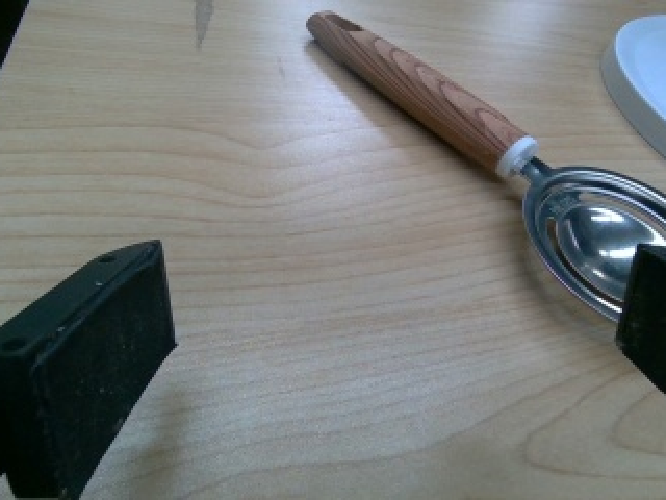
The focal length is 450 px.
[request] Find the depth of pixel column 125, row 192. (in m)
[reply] 0.144
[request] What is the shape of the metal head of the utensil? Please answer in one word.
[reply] Oval
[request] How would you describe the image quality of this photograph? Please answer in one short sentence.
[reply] The image is somewhat grainy and slightly soft, but the main objects remain clear.
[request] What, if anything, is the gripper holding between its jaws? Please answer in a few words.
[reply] Nothing; the jaws are open.
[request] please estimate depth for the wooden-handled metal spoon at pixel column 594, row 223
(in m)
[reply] 0.152
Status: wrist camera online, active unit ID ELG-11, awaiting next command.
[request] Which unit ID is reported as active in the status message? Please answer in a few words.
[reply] Unit ID ELG-11
